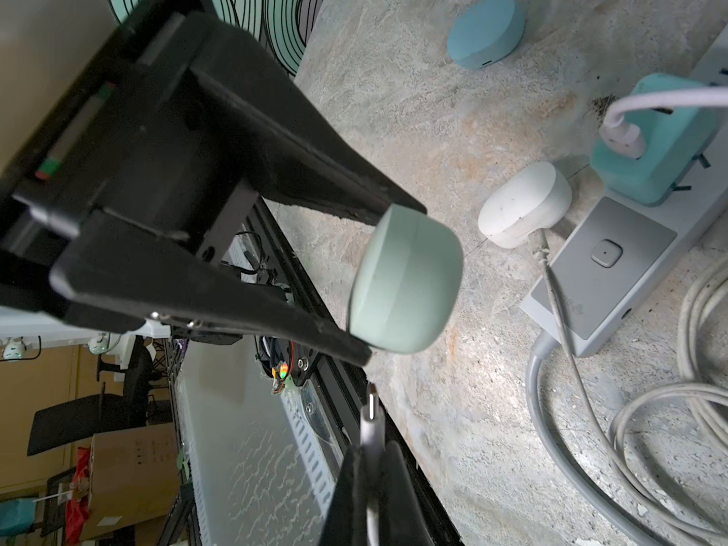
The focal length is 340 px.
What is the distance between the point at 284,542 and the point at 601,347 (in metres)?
0.42

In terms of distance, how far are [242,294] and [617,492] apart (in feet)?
0.76

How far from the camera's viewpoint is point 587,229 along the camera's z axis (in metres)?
0.19

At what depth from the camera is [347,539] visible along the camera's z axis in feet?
0.21

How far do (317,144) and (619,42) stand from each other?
0.23 meters

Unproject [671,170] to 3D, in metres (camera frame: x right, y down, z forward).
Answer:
(0.133, -0.041, 0.146)

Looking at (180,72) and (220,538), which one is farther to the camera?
(220,538)

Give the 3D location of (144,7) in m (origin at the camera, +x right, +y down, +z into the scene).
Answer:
(-0.062, -0.070, 0.096)

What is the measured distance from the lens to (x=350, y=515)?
0.07 meters

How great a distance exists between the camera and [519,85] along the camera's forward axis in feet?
0.86

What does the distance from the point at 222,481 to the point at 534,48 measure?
0.68 m

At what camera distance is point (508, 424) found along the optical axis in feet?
0.79

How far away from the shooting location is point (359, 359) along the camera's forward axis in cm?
9.8

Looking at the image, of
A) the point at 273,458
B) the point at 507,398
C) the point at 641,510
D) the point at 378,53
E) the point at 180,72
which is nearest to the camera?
the point at 180,72

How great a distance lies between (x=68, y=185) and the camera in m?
0.08

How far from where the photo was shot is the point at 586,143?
0.22 meters

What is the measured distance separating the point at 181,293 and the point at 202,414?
27.87 inches

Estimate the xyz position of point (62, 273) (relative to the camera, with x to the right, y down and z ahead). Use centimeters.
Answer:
(-6.5, 0.0, 7.4)

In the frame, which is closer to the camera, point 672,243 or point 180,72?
point 180,72

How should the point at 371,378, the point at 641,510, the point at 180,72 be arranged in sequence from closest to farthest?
the point at 180,72 → the point at 641,510 → the point at 371,378

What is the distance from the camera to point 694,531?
0.17m

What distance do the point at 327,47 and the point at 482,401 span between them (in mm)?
473

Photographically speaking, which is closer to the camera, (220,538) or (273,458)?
(273,458)
